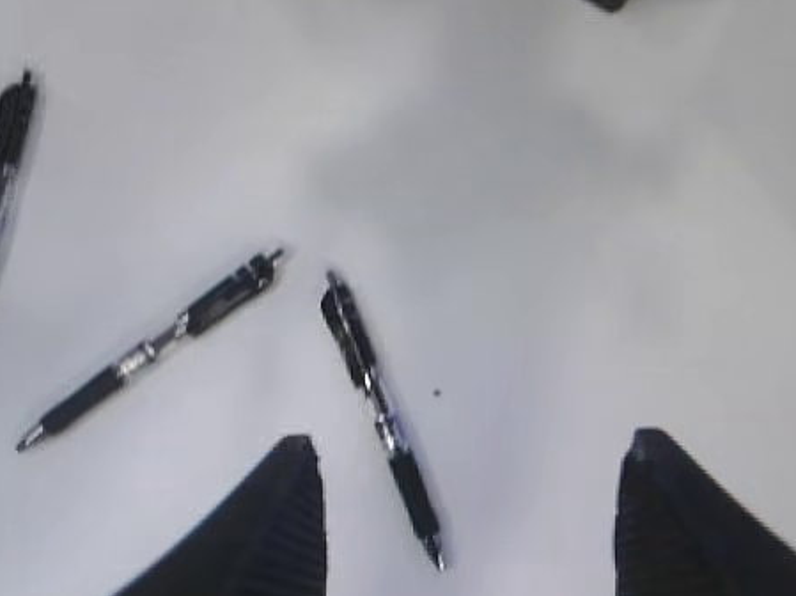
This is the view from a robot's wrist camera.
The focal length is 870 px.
Operator: For alignment with the black pen located at (x=16, y=103), is a rightward move of the end effector required?
1) No 2) Yes
Robot: 1
Operator: depth from camera for the black pen located at (x=16, y=103)
1) 36.0 inches 2) 16.7 inches
Robot: 2
